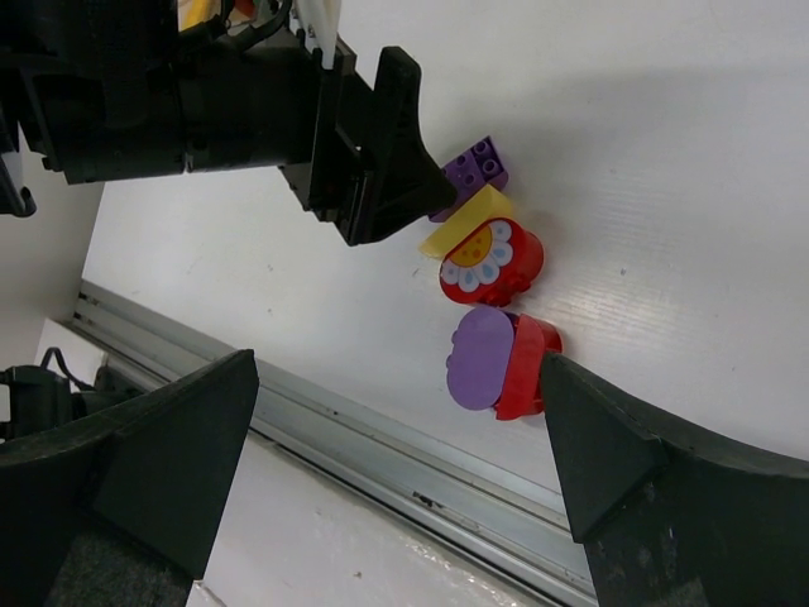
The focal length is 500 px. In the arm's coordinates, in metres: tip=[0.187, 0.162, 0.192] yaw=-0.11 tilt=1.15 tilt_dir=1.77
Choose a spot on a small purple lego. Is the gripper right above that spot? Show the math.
Small purple lego: at (478, 167)
Going straight down, the gripper lands at: (581, 378)
Error right in the image: about -0.054 m
Error up in the image: about 0.140 m
Image right, in the arm's axes = (cos(yaw), sin(yaw)) = (cos(-0.11), sin(-0.11)) = (0.994, -0.110)
Image up, in the arm's axes = (-sin(yaw), cos(yaw)) = (0.110, 0.994)
Move = error right * image right + error up * image up = -0.054 * (0.994, -0.110) + 0.140 * (0.110, 0.994) = (-0.038, 0.145) m
Goal = tip + move = (0.187, 0.162) + (-0.038, 0.145) = (0.149, 0.307) m
Length of the move = sqrt((-0.038)^2 + 0.145^2) = 0.150 m
Lined up (within 0.02 m)? 0.150 >= 0.02, so no
